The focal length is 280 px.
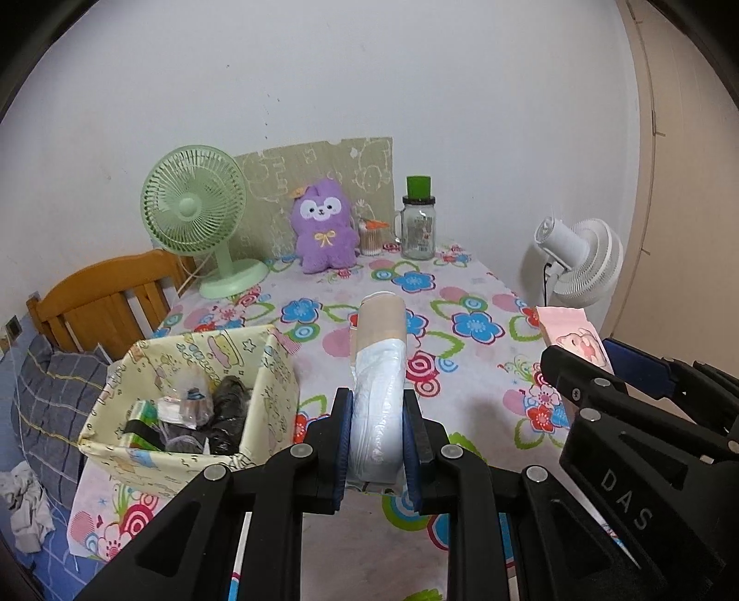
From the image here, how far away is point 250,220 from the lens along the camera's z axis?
2.098 ft

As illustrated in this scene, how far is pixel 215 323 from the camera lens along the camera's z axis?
1.510 ft

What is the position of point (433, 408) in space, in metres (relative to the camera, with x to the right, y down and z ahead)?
(0.065, 0.092, 0.292)

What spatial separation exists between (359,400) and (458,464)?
5.4 centimetres

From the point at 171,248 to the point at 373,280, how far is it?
414 millimetres

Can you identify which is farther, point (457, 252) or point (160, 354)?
point (457, 252)

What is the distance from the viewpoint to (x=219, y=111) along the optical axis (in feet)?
1.521

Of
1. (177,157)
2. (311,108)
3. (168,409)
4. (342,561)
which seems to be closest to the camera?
(342,561)

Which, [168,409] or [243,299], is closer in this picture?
[168,409]

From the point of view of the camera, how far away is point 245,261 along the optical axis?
643 mm

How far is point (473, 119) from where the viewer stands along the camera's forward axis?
0.573 m

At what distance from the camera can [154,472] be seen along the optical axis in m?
0.152

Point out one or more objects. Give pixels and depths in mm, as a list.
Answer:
- yellow cartoon-print fabric box [193,416]: 194 mm
- purple plush toy [323,227]: 570 mm
- pink pack [578,337]: 127 mm
- green lid [419,187]: 540 mm
- flowered tablecloth [462,361]: 350 mm
- white floor fan [578,263]: 642 mm

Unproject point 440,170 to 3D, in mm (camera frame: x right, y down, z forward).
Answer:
(177, -395, 649)

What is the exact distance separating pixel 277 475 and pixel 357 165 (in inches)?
27.34

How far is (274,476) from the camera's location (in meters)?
0.064

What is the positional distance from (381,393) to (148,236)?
32.49 inches

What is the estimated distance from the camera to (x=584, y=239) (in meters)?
0.633
